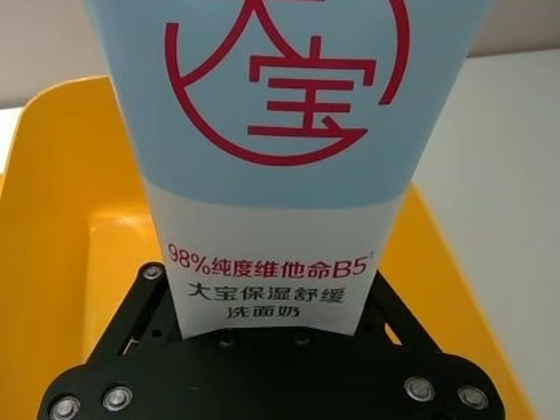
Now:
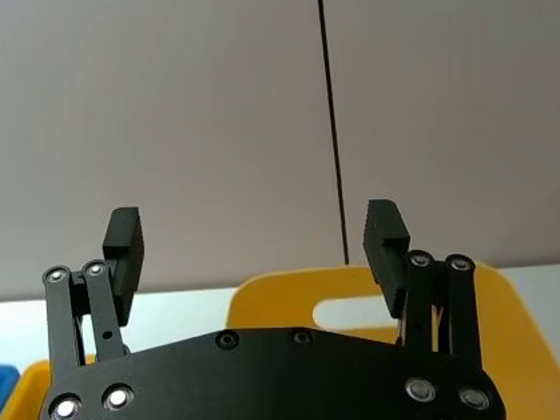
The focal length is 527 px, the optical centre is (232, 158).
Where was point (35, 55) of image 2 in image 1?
out of view
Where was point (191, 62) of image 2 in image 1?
out of view
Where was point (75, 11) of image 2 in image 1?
out of view
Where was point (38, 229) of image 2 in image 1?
out of view
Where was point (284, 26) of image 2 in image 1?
out of view
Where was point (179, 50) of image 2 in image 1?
out of view
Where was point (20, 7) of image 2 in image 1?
out of view
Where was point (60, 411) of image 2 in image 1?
on the gripper
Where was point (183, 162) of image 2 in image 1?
out of view
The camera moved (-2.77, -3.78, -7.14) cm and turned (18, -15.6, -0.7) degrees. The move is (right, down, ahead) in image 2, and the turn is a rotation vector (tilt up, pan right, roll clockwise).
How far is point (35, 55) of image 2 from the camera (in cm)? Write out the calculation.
In image 1: out of view, so can't triangulate
Depth ~ 43.3 cm
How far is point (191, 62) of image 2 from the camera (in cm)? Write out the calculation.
In image 1: out of view, so can't triangulate
Depth ~ 42.2 cm
